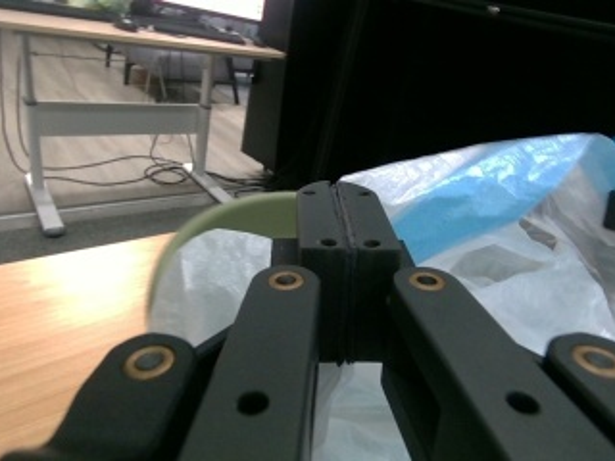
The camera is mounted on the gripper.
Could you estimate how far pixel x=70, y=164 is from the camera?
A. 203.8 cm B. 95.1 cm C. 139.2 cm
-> A. 203.8 cm
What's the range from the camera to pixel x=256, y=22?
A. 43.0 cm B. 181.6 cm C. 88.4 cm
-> B. 181.6 cm
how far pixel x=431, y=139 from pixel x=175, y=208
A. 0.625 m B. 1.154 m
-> B. 1.154 m
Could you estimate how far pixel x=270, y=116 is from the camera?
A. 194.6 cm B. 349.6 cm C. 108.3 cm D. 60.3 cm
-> A. 194.6 cm
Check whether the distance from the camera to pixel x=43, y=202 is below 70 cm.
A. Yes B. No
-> B. No
